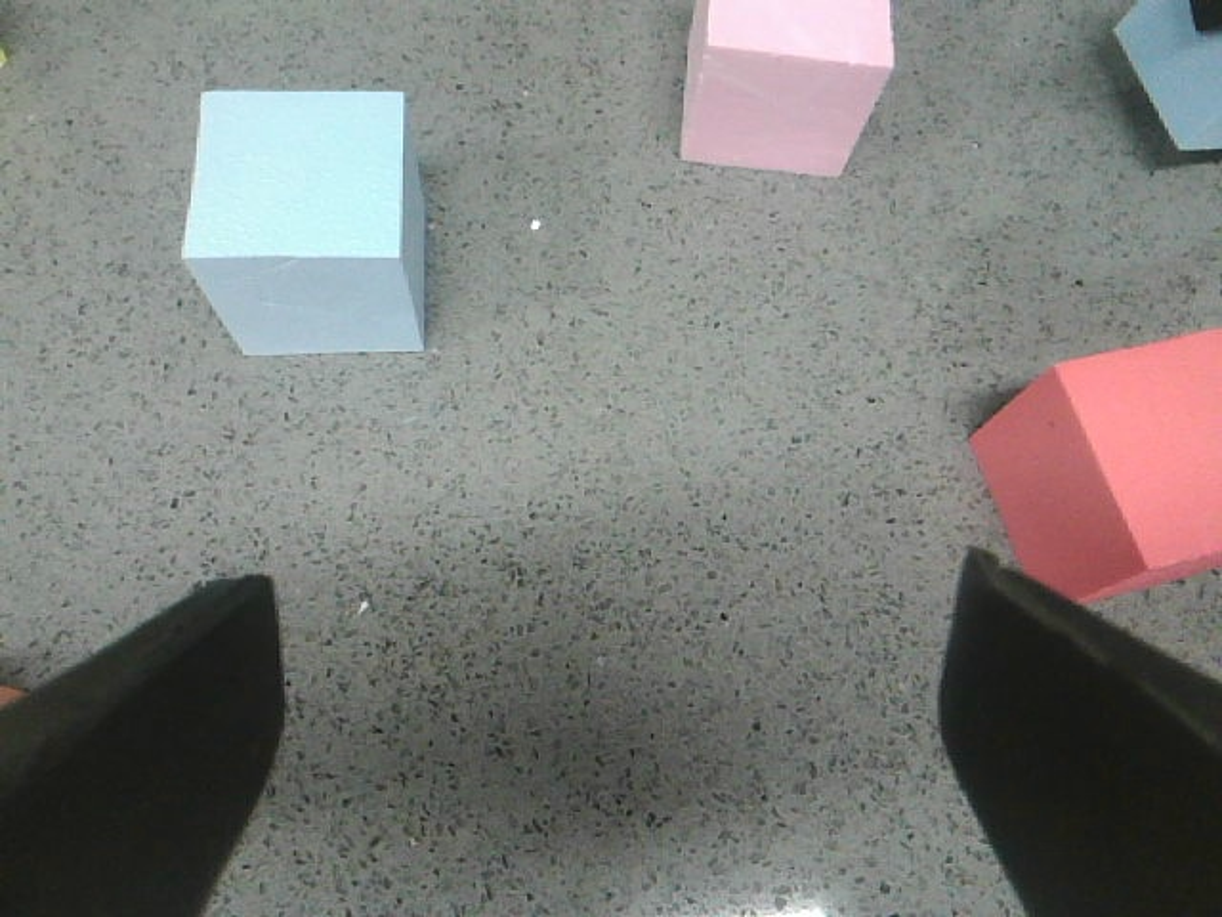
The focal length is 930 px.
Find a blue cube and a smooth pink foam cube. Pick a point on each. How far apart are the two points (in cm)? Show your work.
Blue cube: pixel (302, 247), depth ≈ 26.5 cm
Smooth pink foam cube: pixel (787, 75), depth ≈ 31.4 cm
Gap across the image ≈ 16.0 cm
Depth gap = 31.4 - 26.5 = 4.9 cm
Total distance = √(gap across the image² + depth gap²) = √(16.0² + 4.9²) = 16.7 cm
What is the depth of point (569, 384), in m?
0.321
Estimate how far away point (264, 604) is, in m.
0.093
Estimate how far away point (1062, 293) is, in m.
0.348
